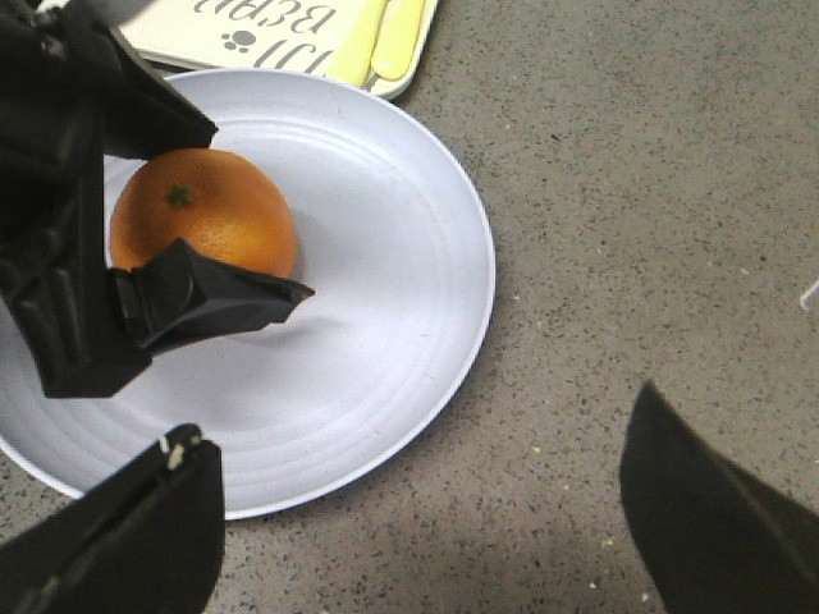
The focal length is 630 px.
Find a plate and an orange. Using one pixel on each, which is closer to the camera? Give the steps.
Plate: at (309, 399), depth ≈ 27.2 cm
Orange: at (209, 197), depth ≈ 24.6 cm
Depths: 24.6 < 27.2
Closer: orange
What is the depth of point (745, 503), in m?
0.08
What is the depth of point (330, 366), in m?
0.28
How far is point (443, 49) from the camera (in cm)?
39.5
